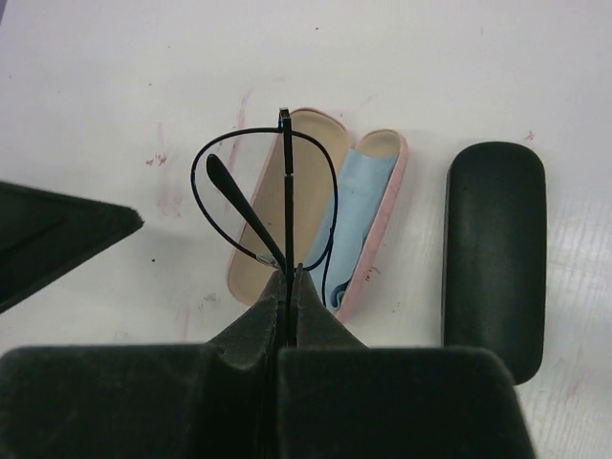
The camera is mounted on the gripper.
pixel of the closed black case ... [492, 249]
the surface at [32, 289] or the light-blue cloth farther away ... The light-blue cloth
farther of the open pink case and the surface at [466, 218] ... The open pink case
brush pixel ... Not in view
